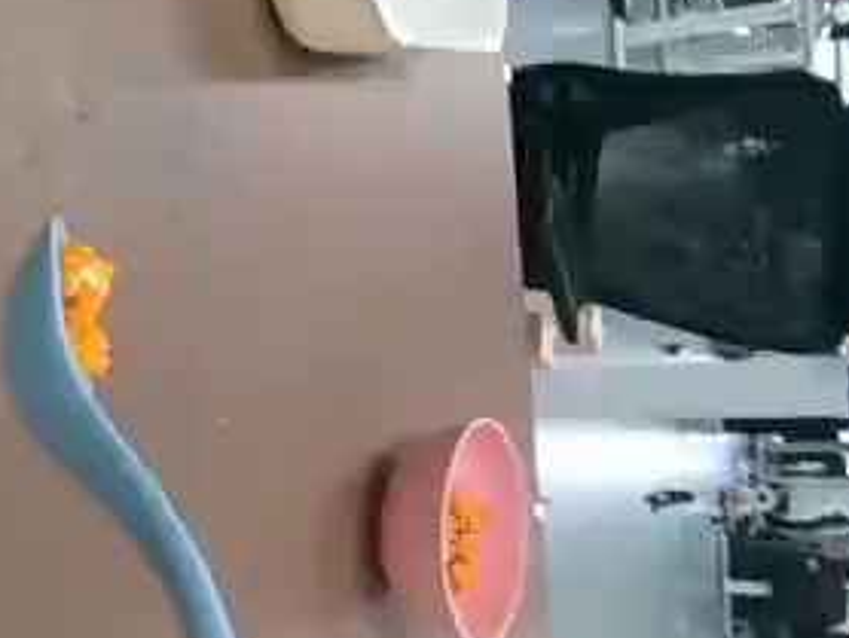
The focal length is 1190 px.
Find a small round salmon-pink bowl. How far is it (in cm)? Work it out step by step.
Pixel: (413, 544)
Opposite edges: (446, 634), (461, 427)
Size in pixels = √((461 - 446)² + (634 - 427)²) = 208 px
True size ≈ 11.5 cm
Distance from the camera = focal length × true size / size in pixels = 1190 × 11.5 / 208 = 65.8 cm
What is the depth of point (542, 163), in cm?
169.1
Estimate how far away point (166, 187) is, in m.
0.50
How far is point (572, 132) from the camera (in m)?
1.75
